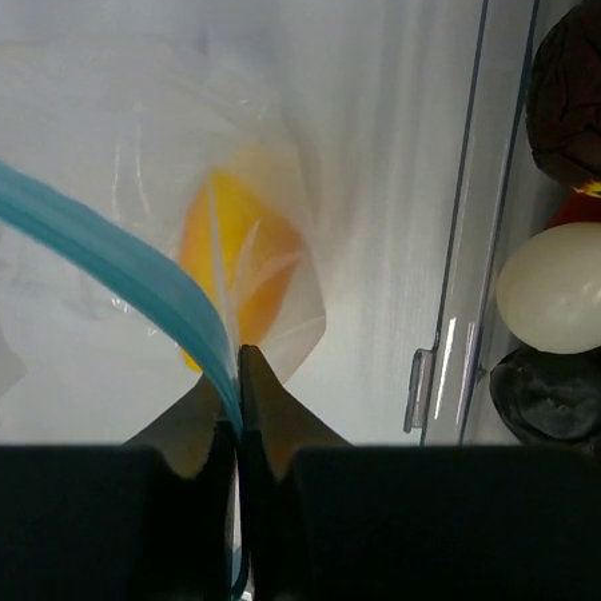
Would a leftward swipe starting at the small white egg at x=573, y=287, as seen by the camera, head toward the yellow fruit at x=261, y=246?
yes
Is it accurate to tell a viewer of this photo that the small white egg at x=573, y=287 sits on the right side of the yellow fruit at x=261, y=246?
yes
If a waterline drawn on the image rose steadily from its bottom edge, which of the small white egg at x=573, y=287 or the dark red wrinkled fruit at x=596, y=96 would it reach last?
the dark red wrinkled fruit
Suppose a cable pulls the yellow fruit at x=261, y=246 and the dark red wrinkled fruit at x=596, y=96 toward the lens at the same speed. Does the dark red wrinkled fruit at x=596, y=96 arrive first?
yes
